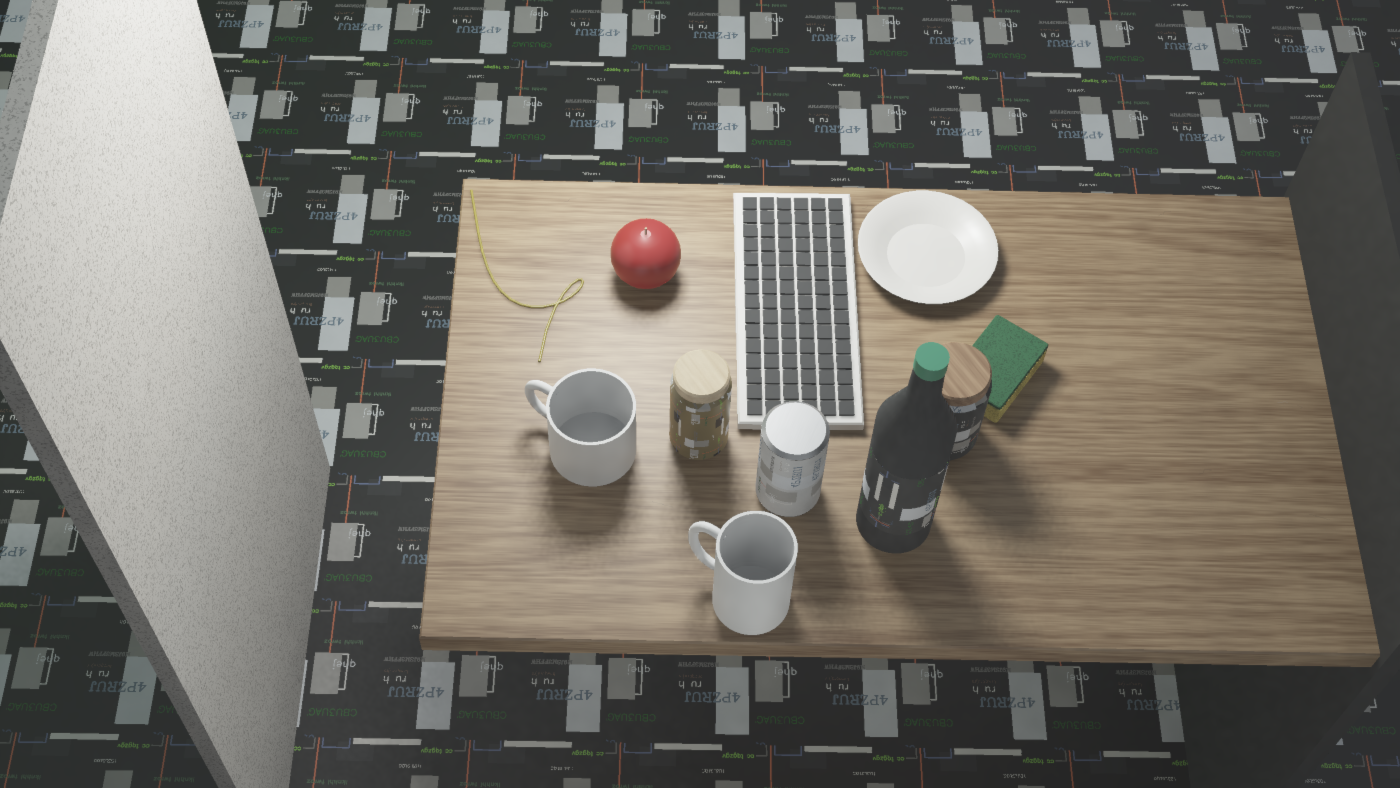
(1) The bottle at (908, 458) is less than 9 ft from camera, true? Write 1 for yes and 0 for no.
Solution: 1
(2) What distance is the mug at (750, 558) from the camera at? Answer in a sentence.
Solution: The depth is 6.0 ft.
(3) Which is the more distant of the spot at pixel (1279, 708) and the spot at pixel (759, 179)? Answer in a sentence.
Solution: That would be the spot at pixel (759, 179).
